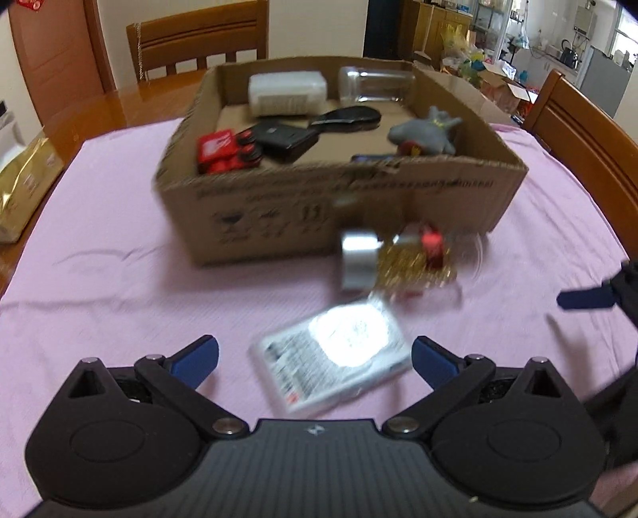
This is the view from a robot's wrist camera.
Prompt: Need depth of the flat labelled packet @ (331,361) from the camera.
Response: Around 6.5 in.

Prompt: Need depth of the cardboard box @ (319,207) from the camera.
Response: Around 6.8 in.

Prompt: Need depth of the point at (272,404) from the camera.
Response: Around 6.0 in.

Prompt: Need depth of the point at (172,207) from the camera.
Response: Around 5.9 in.

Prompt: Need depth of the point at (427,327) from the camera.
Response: Around 7.2 in.

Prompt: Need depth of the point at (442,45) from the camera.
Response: Around 102.6 in.

